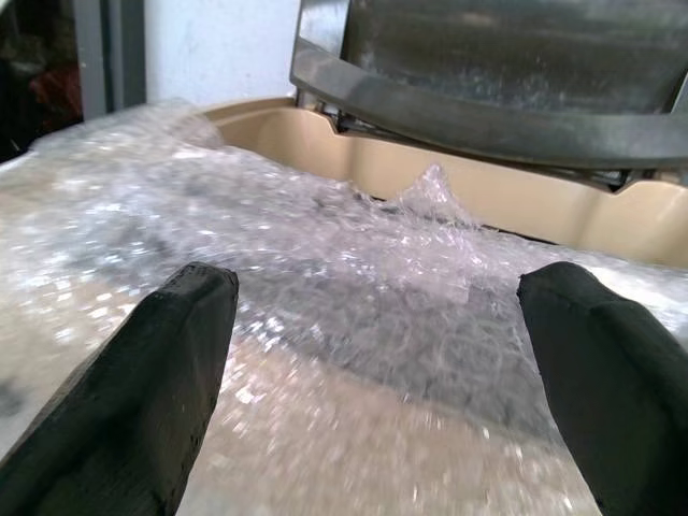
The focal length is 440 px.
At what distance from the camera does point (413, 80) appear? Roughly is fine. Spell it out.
five hundred thirteen millimetres

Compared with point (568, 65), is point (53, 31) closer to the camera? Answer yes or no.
no

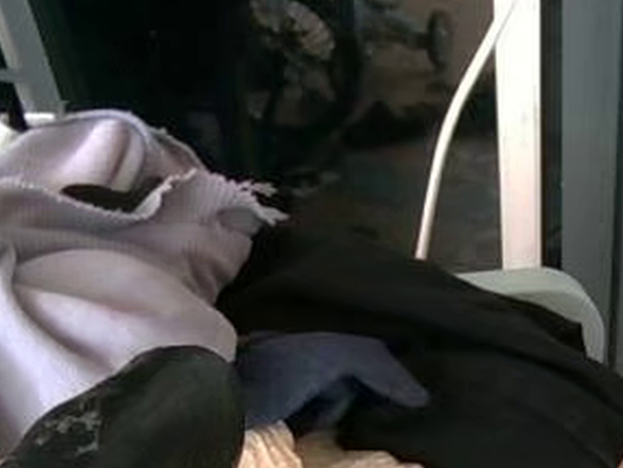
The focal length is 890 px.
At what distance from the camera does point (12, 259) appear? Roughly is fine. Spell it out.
two hundred twenty-six millimetres

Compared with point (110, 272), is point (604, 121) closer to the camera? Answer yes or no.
no

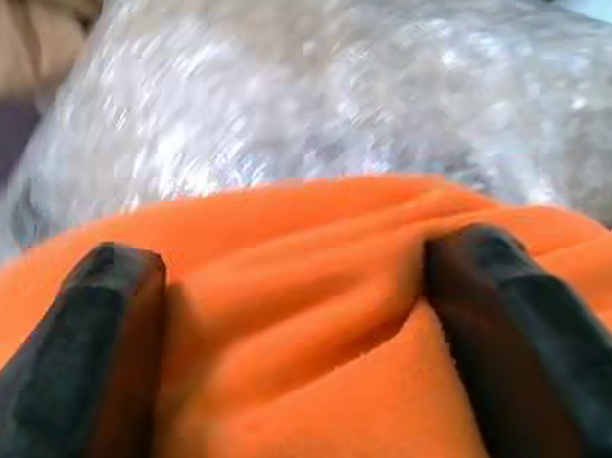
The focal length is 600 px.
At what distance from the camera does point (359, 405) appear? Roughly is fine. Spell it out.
eighty-two millimetres

